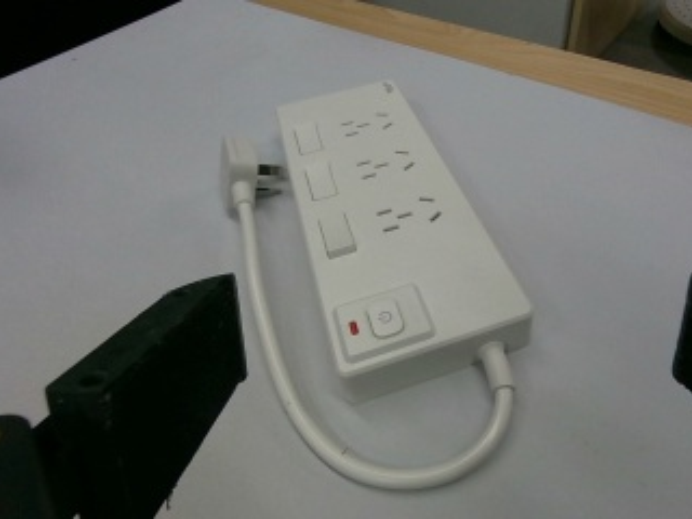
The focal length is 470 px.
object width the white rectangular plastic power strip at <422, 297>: 3.3 inches
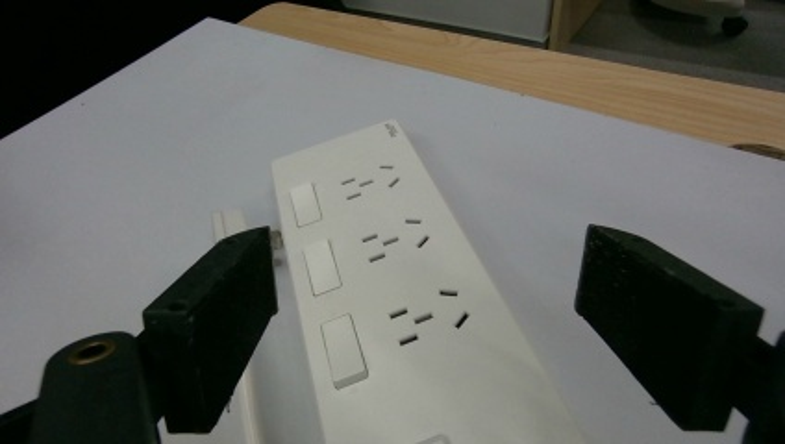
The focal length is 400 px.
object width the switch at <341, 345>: 0.5 inches
